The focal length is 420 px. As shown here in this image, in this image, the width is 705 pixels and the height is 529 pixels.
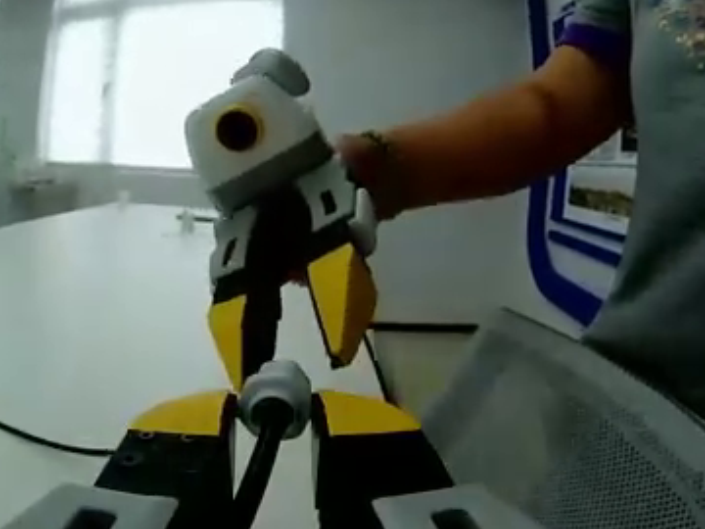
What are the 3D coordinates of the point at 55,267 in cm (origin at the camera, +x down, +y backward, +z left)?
(2.7, -75.9, 65.7)

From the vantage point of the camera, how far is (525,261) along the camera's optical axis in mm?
2427

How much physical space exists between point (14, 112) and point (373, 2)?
2760mm

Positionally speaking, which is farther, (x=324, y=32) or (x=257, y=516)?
(x=324, y=32)

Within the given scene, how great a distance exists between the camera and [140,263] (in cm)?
90.3

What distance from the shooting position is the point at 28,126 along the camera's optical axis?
2.233m

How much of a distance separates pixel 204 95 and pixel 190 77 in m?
0.160

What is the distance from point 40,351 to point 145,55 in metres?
2.564

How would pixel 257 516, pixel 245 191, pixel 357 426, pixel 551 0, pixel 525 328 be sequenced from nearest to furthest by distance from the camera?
pixel 357 426
pixel 245 191
pixel 257 516
pixel 525 328
pixel 551 0

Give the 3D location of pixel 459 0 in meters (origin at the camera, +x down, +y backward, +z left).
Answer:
(-1.616, -2.197, -0.762)

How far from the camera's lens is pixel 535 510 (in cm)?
23.2

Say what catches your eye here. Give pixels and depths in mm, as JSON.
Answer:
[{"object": "gland", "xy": [275, 396], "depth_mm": 111}]

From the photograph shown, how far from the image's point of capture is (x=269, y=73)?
0.228 metres

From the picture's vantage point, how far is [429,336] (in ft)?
8.831

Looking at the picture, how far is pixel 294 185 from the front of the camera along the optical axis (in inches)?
9.08

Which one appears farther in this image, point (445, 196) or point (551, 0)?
point (551, 0)

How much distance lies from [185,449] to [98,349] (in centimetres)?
50.4

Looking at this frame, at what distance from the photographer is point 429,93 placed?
91.59 inches
